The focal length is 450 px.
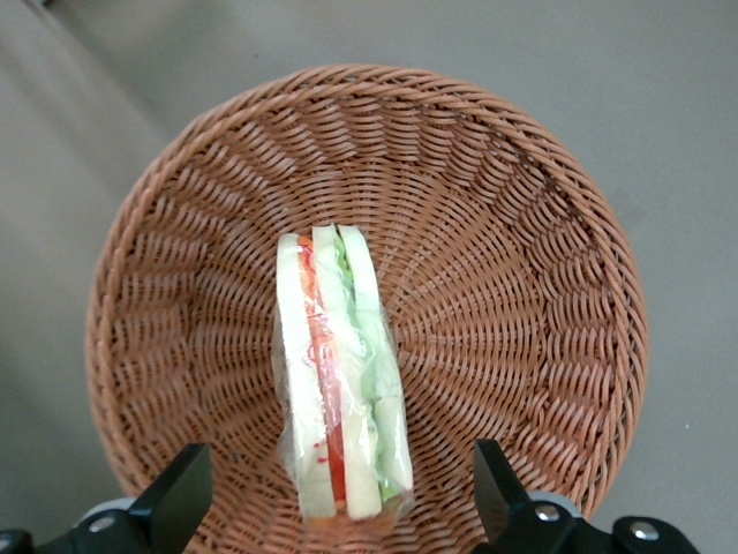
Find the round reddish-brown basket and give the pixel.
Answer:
(518, 277)

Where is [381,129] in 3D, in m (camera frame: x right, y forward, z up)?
(0.005, 0.254, 0.087)

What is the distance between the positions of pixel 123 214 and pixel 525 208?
21.9cm

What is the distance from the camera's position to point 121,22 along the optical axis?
28.5cm

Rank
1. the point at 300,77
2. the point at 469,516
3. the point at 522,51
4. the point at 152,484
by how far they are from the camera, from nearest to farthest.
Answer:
the point at 152,484 < the point at 300,77 < the point at 469,516 < the point at 522,51

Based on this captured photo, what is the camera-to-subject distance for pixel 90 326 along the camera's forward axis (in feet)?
0.766

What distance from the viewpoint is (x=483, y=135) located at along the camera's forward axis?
0.237 m

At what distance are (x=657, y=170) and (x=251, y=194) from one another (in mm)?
259

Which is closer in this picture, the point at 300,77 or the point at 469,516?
the point at 300,77

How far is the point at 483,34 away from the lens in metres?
0.285

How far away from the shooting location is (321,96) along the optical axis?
0.756 ft

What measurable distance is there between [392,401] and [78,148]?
0.260m

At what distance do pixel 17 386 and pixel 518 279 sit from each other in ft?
1.076

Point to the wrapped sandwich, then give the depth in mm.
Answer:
(338,386), 188 mm

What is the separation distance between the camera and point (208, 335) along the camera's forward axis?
0.908 feet

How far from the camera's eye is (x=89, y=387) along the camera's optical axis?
0.234m

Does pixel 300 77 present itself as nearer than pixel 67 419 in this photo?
Yes

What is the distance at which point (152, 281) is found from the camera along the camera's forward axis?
254 millimetres

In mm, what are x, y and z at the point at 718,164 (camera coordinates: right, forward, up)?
(222, 285, 76)
